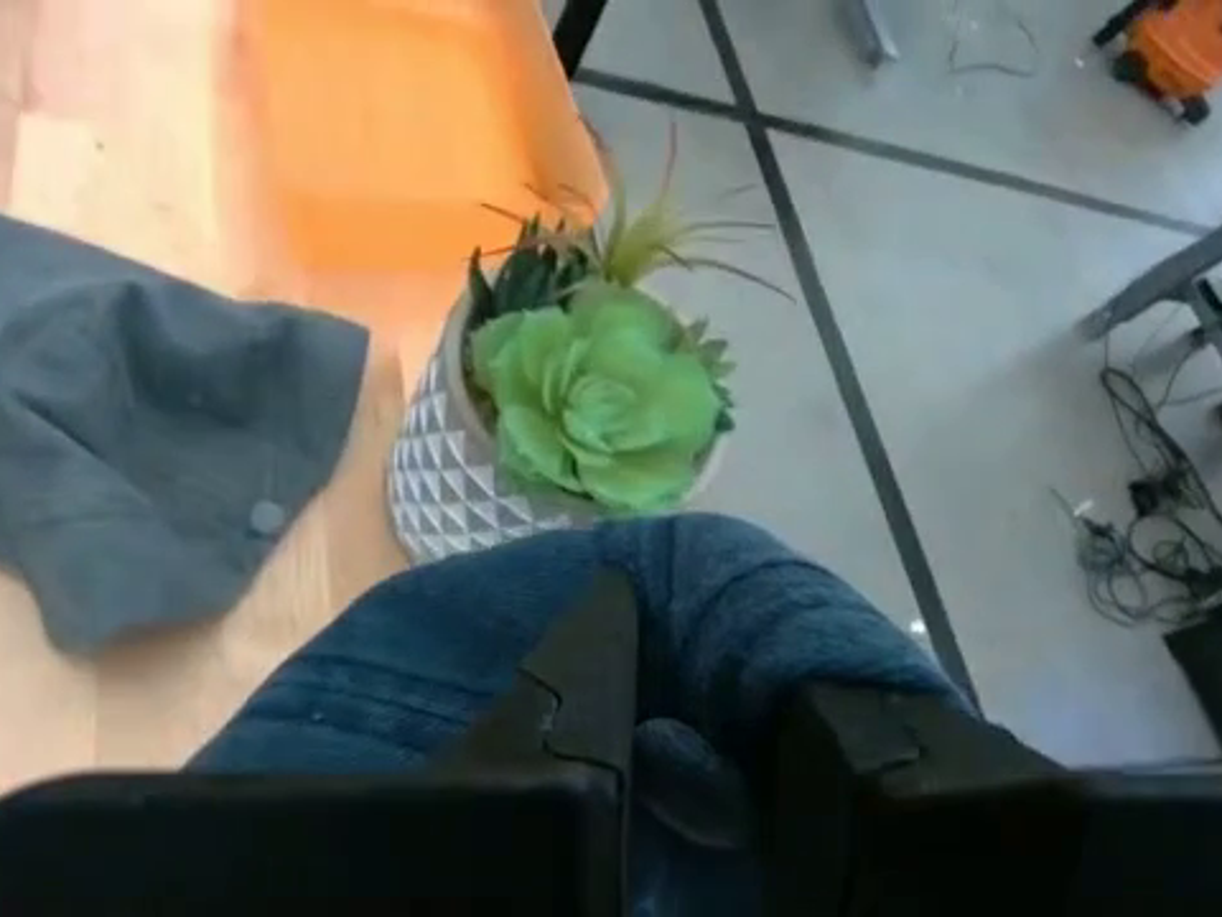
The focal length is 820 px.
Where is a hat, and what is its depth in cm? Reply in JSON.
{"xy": [92, 411], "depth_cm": 32.5}
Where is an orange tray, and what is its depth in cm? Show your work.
Location: (416, 110)
Opposite edges: (258, 133), (586, 133)
Size in the image = 586 - 258 = 328 px
Physical size: about 19.9 cm
Distance from the camera = focal length * physical size / size in the image = 820 * 19.9 / 328 = 49.7 cm
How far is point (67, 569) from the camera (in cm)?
30.6
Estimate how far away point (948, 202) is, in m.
2.564
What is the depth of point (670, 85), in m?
2.245
